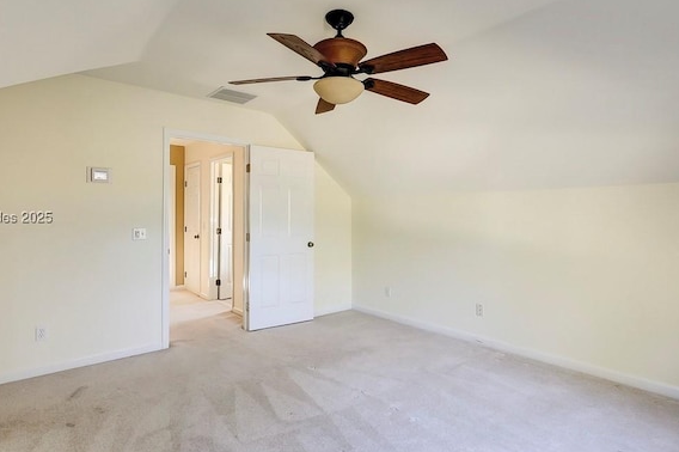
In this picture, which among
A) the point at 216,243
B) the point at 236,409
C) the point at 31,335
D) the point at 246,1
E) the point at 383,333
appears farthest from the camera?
the point at 216,243

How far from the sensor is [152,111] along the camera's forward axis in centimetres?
373

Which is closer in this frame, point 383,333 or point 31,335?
point 31,335

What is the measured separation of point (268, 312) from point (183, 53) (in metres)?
2.86

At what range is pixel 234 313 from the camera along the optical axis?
16.9 ft

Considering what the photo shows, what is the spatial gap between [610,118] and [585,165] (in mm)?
497

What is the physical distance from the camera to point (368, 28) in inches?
94.6

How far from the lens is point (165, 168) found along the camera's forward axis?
3823 mm

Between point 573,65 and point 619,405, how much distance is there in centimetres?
232

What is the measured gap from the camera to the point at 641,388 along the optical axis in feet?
9.53

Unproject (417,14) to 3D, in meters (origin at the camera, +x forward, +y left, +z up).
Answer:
(2.24, -0.47, 1.26)

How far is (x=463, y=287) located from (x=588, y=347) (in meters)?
1.23

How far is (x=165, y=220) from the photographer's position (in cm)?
383

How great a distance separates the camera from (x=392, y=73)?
2.97m

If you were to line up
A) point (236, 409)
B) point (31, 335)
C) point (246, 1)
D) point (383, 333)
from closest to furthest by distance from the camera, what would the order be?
point (246, 1)
point (236, 409)
point (31, 335)
point (383, 333)

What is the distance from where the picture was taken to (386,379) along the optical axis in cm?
308

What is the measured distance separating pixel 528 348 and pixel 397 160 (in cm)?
226

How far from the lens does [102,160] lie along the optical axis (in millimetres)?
3456

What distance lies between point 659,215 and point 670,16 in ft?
5.16

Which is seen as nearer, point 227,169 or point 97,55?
point 97,55

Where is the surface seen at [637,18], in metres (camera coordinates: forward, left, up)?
(1.91, -1.52, 1.05)

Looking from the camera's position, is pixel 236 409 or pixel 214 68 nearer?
pixel 236 409

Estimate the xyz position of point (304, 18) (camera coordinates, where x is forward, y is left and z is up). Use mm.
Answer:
(2337, 218, 1283)
